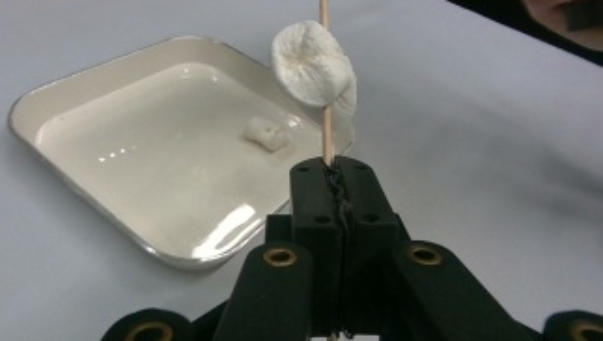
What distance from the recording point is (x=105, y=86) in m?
0.25

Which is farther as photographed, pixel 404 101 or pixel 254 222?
pixel 404 101

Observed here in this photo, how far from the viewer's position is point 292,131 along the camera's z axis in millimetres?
263

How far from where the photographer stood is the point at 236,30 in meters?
0.34

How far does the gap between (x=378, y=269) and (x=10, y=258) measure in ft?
0.55

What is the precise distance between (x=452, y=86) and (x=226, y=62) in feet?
0.64

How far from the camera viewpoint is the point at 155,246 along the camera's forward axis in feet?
0.60

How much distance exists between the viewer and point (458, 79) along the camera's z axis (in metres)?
0.37

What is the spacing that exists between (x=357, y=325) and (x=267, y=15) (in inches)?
13.57

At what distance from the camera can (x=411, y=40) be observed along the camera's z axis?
0.40 meters

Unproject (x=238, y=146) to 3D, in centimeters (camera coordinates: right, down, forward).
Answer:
(-3.8, -1.5, 24.3)

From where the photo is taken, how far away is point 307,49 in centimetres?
14.6

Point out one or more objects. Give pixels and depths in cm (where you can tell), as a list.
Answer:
- wooden skewer (327, 135)
- tray (79, 86): 23.3 cm

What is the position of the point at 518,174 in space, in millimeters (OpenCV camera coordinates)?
(151, 3, 287)

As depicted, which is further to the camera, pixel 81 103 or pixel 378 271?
pixel 81 103

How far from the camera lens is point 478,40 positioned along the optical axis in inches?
17.32

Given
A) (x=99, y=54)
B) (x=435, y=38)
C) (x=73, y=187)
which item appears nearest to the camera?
(x=73, y=187)

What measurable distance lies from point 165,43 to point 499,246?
0.25 m
